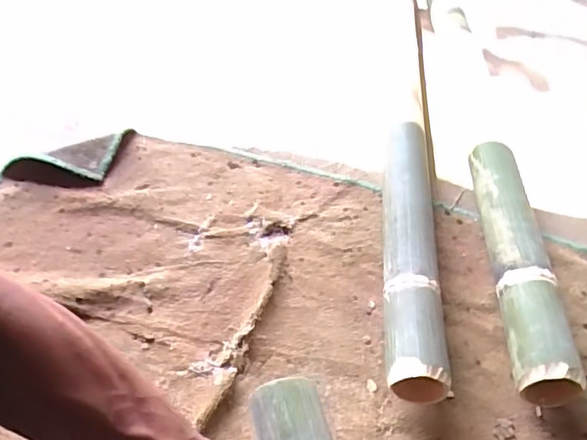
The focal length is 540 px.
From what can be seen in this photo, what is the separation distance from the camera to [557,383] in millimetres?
536

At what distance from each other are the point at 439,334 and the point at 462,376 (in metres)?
0.080

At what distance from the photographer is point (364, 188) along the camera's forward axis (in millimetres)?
816

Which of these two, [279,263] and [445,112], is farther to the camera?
[445,112]

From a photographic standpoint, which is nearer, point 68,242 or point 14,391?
point 14,391

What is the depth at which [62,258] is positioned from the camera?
29.01 inches

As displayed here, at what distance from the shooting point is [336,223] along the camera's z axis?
0.773 meters

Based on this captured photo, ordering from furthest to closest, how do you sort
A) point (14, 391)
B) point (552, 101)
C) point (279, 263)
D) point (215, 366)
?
point (552, 101) > point (279, 263) > point (215, 366) > point (14, 391)

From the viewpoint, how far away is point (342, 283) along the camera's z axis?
2.303ft

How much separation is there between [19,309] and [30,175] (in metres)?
0.521

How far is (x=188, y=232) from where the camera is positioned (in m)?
0.757

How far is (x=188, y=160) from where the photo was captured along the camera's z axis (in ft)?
2.763

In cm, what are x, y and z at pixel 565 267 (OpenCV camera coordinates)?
(36.9, 6.5, 71.4)

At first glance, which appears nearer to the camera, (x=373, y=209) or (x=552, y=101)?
(x=373, y=209)

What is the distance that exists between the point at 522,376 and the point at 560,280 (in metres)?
0.211

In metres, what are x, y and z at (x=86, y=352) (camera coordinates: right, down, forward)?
(-0.138, 0.088, 0.362)

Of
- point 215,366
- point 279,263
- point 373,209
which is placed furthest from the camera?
point 373,209

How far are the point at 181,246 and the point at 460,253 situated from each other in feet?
1.265

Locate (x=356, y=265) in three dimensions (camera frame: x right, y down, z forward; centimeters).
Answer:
(8.6, 6.1, 72.0)

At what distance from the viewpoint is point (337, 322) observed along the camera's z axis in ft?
2.187

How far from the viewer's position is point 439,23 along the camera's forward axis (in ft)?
3.607

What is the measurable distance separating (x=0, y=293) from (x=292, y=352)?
0.365 metres

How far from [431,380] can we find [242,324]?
0.770 feet
